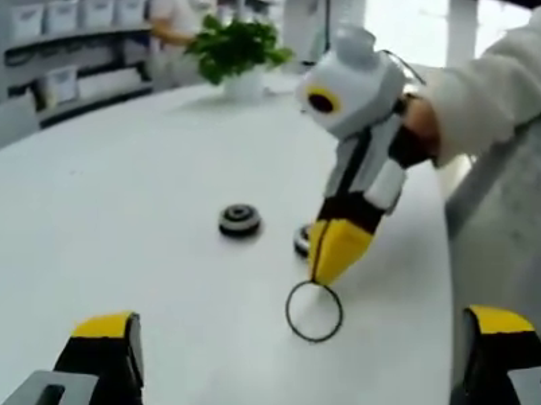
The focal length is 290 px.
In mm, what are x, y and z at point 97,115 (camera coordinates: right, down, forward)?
(-644, -304, 879)

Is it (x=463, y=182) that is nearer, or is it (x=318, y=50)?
(x=463, y=182)

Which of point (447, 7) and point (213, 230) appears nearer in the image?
point (213, 230)

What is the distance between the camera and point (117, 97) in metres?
2.381

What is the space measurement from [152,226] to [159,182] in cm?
11.6

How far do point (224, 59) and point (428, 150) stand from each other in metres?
0.776

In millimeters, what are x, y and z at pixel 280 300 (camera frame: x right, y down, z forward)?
(7, 75, 211)

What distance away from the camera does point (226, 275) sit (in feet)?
0.776

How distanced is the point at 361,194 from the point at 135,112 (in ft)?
2.956

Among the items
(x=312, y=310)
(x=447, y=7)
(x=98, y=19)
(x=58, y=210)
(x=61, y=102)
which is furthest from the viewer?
(x=447, y=7)

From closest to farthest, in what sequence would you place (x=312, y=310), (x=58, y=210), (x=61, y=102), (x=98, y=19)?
(x=312, y=310), (x=58, y=210), (x=98, y=19), (x=61, y=102)

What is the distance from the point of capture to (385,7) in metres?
4.064

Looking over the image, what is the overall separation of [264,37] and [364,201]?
815 mm

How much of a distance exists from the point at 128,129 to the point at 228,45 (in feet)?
1.320

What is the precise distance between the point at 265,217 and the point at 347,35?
0.203m

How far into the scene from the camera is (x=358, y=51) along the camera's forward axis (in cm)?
17.9

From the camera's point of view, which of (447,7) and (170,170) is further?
(447,7)

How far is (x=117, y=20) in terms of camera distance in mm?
1733

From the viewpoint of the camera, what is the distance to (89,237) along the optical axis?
275mm

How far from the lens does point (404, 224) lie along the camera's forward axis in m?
0.292

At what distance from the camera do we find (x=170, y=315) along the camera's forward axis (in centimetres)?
19.6

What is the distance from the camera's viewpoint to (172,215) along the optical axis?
31.6cm

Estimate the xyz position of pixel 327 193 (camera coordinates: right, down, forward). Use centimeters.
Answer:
(4.7, -0.8, 23.4)
